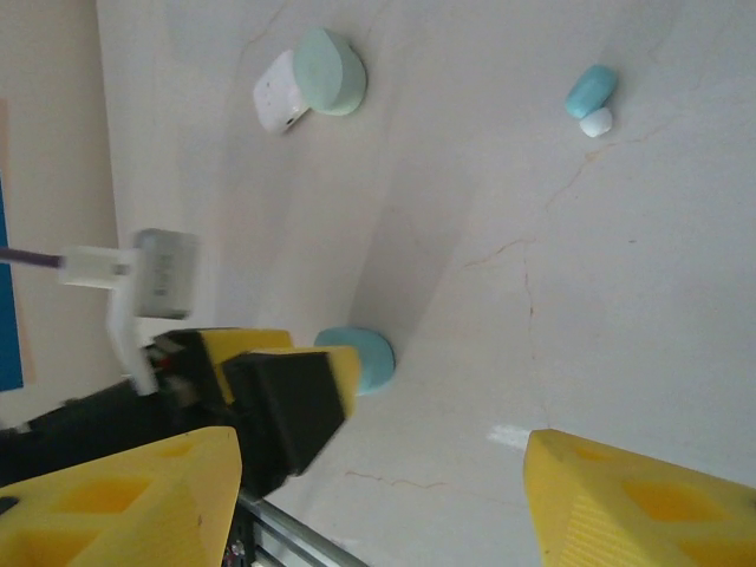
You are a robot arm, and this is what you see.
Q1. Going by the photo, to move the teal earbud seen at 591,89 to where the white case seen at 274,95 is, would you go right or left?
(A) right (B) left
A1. B

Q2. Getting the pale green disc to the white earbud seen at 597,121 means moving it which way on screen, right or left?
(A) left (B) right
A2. B

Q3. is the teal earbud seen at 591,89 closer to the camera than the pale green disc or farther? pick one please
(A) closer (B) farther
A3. A

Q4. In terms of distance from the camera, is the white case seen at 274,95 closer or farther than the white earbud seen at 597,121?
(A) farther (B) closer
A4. A

